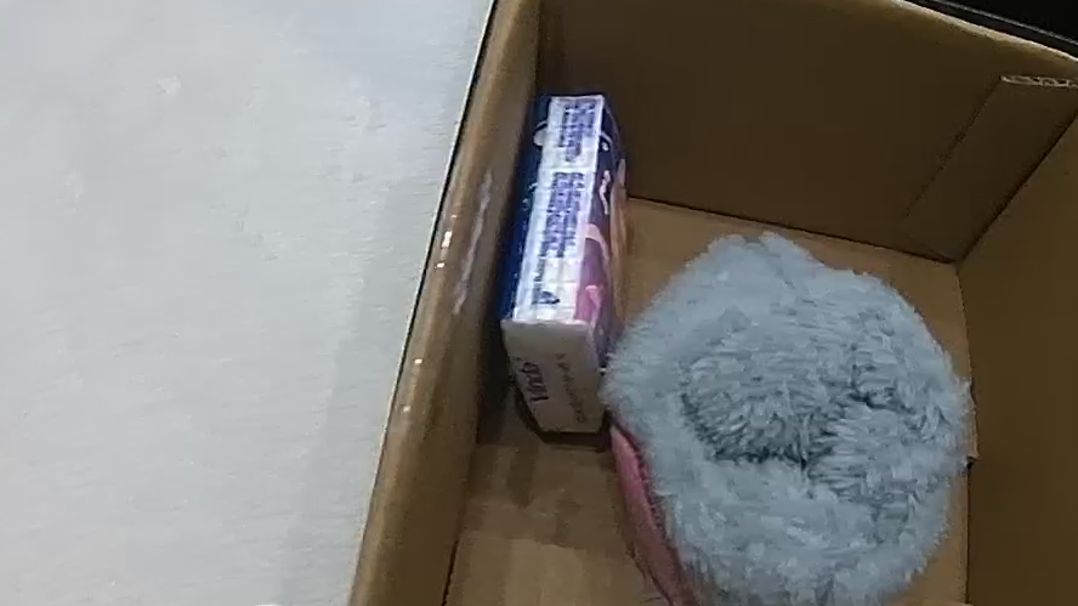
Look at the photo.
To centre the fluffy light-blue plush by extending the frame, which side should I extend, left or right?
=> Right.
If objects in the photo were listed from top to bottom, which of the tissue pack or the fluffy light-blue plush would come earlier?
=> The tissue pack.
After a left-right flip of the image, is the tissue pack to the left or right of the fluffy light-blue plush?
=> Right.
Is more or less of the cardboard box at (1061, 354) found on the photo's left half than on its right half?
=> Less.
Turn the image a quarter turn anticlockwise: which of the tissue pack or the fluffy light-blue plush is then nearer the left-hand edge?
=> The tissue pack.
